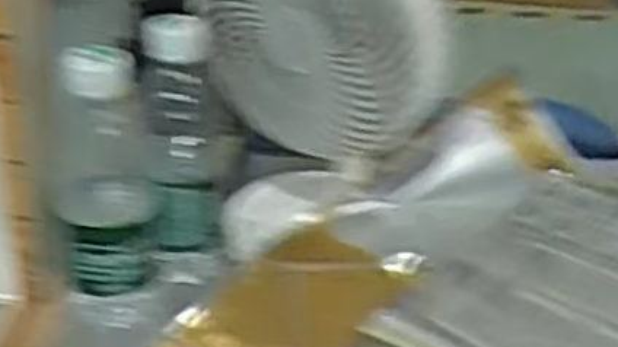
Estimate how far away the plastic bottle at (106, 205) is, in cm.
60.7
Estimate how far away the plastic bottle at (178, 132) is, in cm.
64.3
